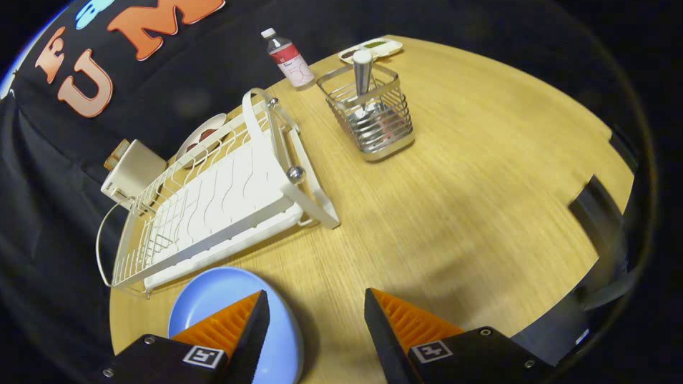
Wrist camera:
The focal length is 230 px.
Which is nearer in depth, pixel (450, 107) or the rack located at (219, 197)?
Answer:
The nearer one is pixel (450, 107).
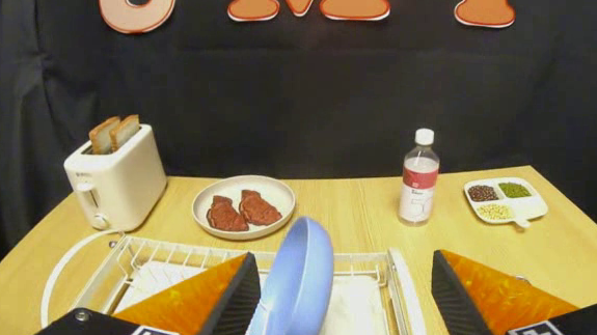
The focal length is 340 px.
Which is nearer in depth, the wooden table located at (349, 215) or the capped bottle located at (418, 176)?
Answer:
The nearer one is the capped bottle.
